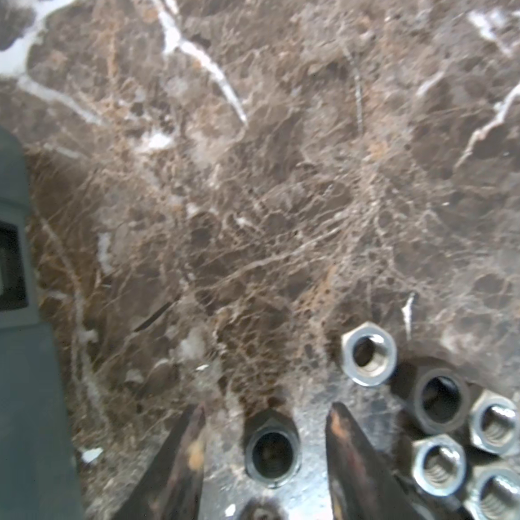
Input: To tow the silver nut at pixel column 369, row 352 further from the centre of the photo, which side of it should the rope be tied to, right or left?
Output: right
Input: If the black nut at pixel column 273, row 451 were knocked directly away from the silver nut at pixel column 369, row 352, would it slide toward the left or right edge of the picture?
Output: left
